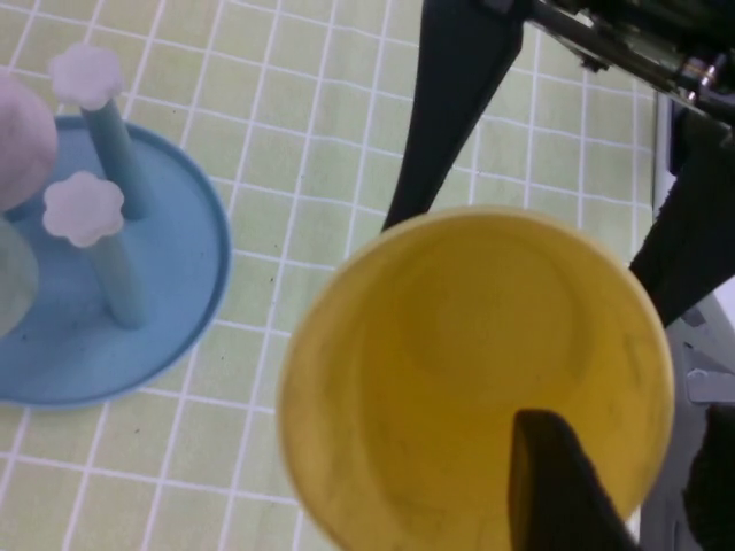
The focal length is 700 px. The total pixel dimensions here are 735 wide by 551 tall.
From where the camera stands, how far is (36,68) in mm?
489

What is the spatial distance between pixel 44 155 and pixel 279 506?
236 mm

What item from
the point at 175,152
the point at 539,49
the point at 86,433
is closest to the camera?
the point at 86,433

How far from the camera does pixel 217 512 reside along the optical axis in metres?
0.394

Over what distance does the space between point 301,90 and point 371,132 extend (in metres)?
0.061

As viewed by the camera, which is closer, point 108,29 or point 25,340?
point 25,340

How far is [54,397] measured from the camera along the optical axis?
40.3cm

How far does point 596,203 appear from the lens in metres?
0.523

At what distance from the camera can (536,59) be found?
0.568 metres

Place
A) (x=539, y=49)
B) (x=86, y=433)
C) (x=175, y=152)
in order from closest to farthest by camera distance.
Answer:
(x=86, y=433), (x=175, y=152), (x=539, y=49)

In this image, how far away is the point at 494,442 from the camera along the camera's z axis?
17.3cm

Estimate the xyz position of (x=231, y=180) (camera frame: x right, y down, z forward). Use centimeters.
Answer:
(-9.5, -7.0, 47.9)

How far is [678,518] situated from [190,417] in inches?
11.69

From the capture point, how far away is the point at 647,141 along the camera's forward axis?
553 millimetres

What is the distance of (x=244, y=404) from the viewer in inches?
16.54

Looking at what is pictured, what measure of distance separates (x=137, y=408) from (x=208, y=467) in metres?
0.055

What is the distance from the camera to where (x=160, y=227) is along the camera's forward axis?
1.495 feet

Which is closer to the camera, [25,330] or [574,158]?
[25,330]

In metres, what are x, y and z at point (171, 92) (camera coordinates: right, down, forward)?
(-0.141, -0.135, 0.498)

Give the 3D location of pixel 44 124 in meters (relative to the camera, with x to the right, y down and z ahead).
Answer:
(-0.179, -0.087, 0.387)

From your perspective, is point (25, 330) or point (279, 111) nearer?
point (25, 330)

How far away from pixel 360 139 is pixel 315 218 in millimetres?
74

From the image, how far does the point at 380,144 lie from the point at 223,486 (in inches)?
10.26
